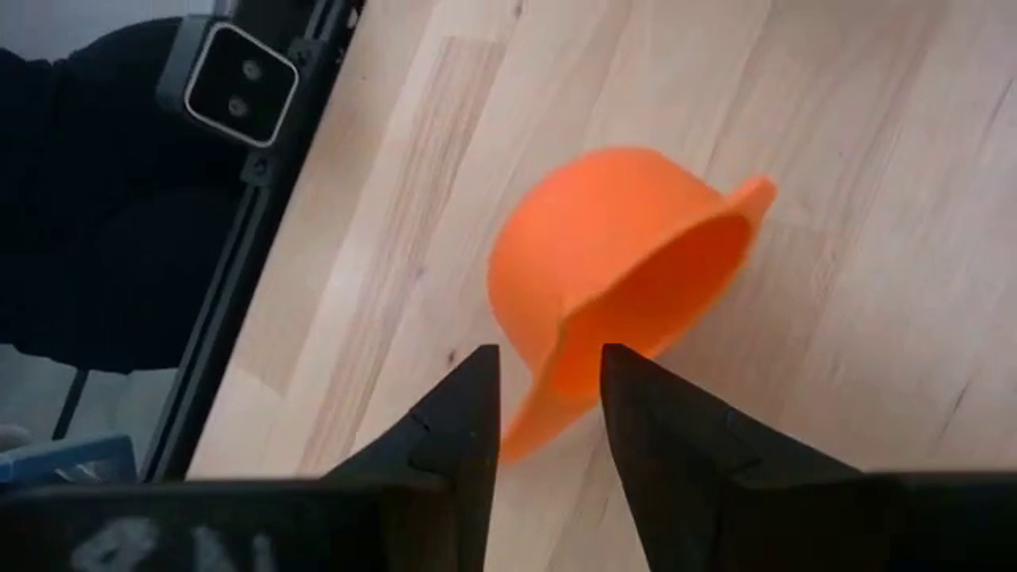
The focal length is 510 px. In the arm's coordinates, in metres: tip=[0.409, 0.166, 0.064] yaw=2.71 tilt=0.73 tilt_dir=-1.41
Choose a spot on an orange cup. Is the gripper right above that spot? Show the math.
Orange cup: pixel (623, 243)
Going straight down, the gripper lands at: (634, 382)
Gap right in the image ≈ 0.015 m, after correcting for the viewing angle (in raw pixels, the point is left of the landing spot)
Gap up in the image ≈ 0.027 m
Image right, in the arm's axes = (cos(yaw), sin(yaw)) = (cos(2.71), sin(2.71)) = (-0.908, 0.418)
Image up, in the arm's axes = (-sin(yaw), cos(yaw)) = (-0.418, -0.908)
Move = gap right × image right + gap up × image up = 0.015 × (-0.908, 0.418) + 0.027 × (-0.418, -0.908) = (-0.025, -0.018) m
New position = tip + move = (0.409, 0.166) + (-0.025, -0.018) = (0.384, 0.148) m
Distance to move = √((-0.025)² + (-0.018)²) = 0.031 m
Lined up (within 0.02 m)? 0.031 ≥ 0.02, so no
